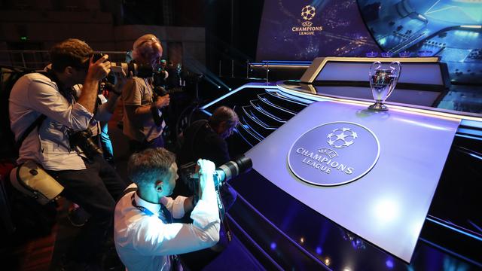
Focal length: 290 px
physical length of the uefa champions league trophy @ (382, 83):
66.6 cm
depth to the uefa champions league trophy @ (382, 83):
373.8 cm
